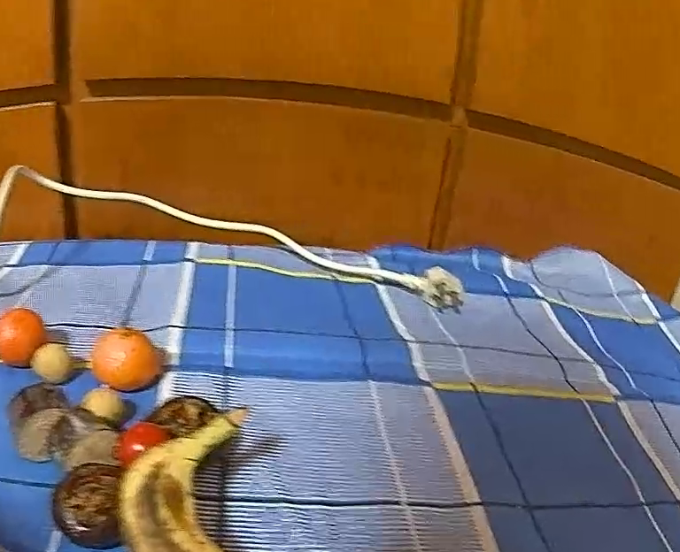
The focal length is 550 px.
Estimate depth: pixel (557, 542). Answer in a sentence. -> The camera is 9.8 inches from pixel (557, 542).
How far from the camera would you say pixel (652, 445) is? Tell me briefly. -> About 13.7 inches.
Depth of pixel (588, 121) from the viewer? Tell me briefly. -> 21.9 inches or so.
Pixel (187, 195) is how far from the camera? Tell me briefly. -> 20.7 inches, roughly.
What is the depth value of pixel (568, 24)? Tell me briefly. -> Approximately 20.0 inches.
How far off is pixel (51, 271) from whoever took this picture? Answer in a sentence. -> I'd estimate 16.9 inches.
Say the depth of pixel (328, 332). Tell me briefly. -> 15.7 inches or so.
